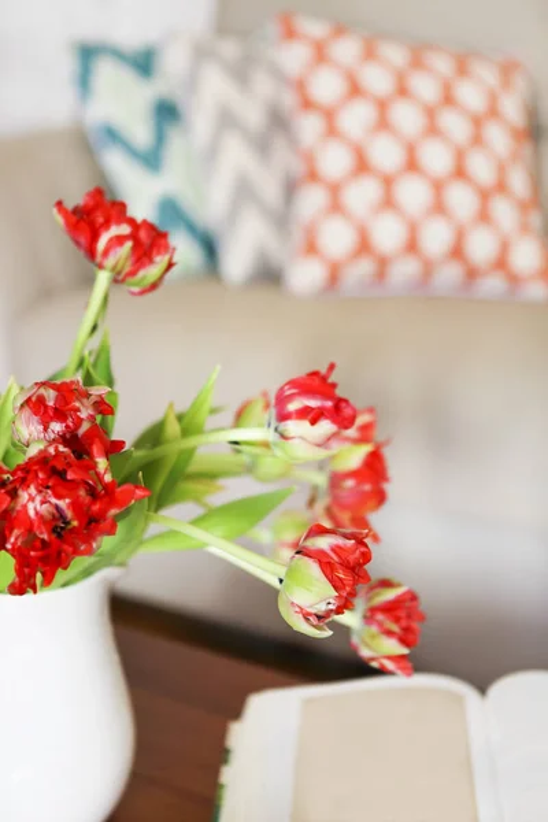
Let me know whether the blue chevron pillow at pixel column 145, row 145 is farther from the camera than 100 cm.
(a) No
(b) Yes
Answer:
(b) Yes
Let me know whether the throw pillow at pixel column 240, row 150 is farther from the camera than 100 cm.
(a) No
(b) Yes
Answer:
(b) Yes
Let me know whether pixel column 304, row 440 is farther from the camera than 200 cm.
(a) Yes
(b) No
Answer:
(b) No
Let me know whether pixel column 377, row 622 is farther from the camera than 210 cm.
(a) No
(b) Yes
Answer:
(a) No
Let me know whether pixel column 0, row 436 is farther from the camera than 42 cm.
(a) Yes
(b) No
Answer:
(a) Yes
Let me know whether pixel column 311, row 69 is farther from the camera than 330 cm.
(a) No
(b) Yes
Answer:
(a) No
